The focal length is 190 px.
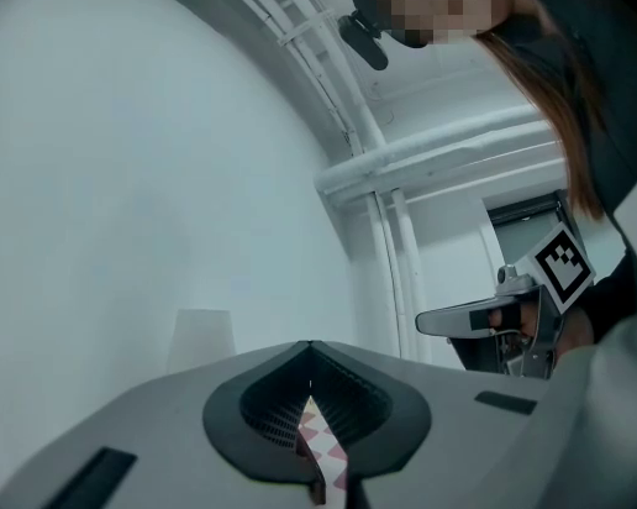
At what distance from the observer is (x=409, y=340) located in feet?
3.38

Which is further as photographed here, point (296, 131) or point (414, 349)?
point (296, 131)

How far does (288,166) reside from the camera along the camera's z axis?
1014 mm

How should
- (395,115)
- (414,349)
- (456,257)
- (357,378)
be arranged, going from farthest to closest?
(395,115) → (456,257) → (414,349) → (357,378)

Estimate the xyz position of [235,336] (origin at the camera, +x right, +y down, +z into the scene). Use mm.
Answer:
(-251, 251, 510)

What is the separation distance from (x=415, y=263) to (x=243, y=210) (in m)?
1.01

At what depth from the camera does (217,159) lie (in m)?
0.58

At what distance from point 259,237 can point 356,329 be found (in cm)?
104.8

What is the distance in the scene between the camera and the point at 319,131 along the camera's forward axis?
163.2 centimetres

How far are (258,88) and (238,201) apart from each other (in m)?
0.89

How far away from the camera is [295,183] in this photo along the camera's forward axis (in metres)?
1.04

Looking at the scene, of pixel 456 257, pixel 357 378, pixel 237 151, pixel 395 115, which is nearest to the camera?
pixel 357 378

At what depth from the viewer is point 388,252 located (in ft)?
3.99

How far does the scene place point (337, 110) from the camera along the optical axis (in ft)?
4.43

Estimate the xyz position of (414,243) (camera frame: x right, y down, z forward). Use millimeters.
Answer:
(622, -68, 1147)

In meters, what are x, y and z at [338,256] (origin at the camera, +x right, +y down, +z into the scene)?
(0.149, 0.013, 1.355)

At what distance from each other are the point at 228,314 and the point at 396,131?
1867mm

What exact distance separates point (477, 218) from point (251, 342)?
158.5cm

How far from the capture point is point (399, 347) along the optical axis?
3.383 ft

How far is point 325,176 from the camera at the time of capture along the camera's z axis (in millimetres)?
1241

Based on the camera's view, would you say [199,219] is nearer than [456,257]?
Yes

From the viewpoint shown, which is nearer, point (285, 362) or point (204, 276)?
point (285, 362)

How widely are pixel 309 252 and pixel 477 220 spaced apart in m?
1.23
